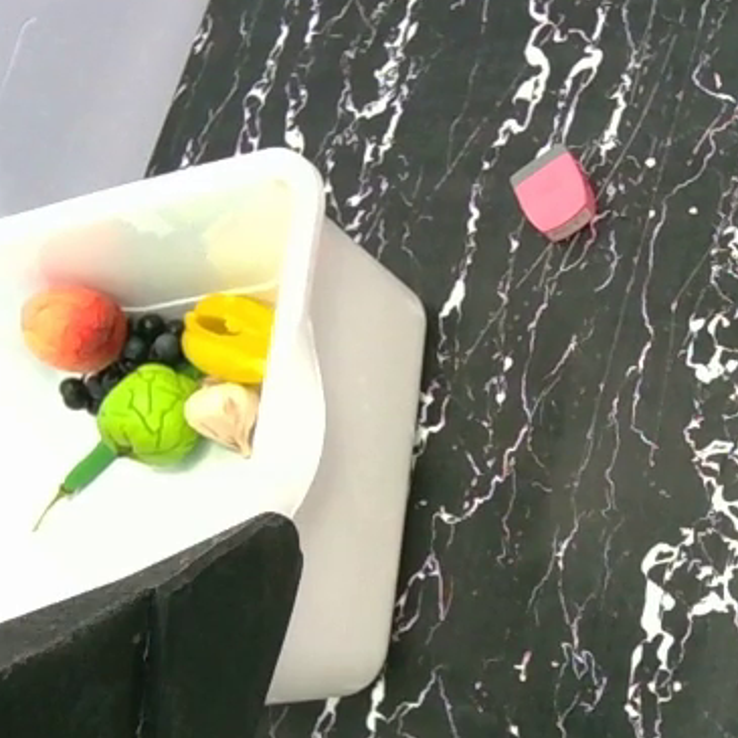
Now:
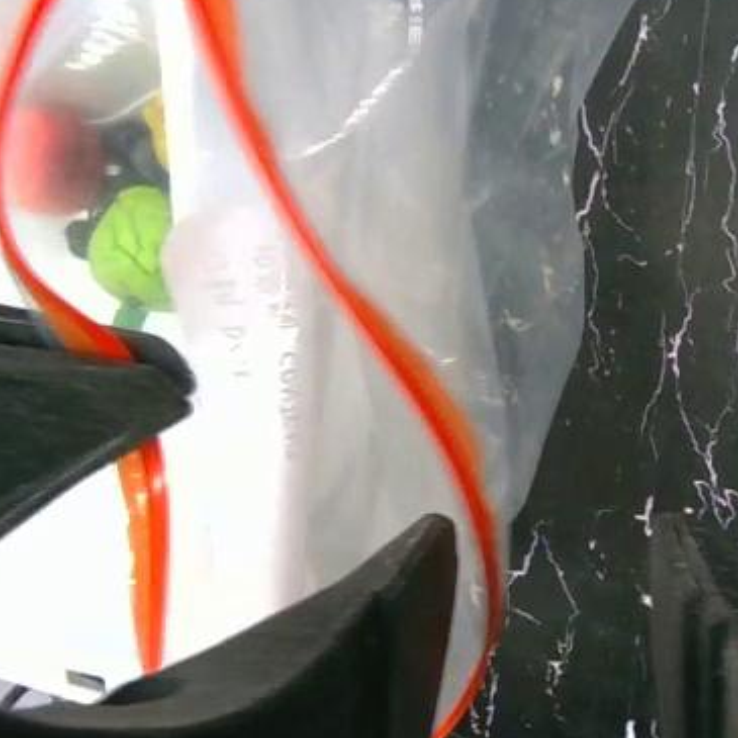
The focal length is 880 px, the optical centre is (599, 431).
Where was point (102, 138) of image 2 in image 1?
[128, 322]
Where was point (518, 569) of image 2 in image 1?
[414, 701]
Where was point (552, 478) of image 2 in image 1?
[455, 633]
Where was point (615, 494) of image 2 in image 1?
[502, 648]
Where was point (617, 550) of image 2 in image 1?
[497, 691]
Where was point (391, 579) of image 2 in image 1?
on the gripper
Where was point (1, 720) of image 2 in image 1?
on the gripper
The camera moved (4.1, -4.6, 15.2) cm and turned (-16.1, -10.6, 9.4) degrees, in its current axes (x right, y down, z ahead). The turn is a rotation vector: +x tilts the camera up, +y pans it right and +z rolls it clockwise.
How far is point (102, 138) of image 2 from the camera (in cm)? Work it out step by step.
Same point in image 1: (128, 322)
Lens distortion: small
Without the rotation = (128, 322) rotated by (16.1, 10.6, -9.4) degrees = (268, 142)
Shift in x = 268 − 102 = 166 px
Pixels from centre = 268 − 599 = -331 px
Depth = (focal length × move right − pixels from centre × move ahead) / shift = (880 × 4.1 − (-331) × 15.2) / 166 = (3608 − (-5031.2)) / 166 = 8639.2 / 166 = 52.0 cm
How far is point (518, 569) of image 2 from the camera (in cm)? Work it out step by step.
Same point in image 1: (414, 701)
Lens distortion: small
Without the rotation = (414, 701) rotated by (16.1, 10.6, -9.4) degrees = (608, 455)
Shift in y = 455 − 569 = -114 px
Pixels from centre = 455 − 431 = 24 px
Depth = (focal length × move down − pixels from centre × move ahead) / shift = (880 × (-4.6) − 24 × 15.2) / (-114) = (-4048 − 364.8) / (-114) = -4412.8 / (-114) = 38.7 cm
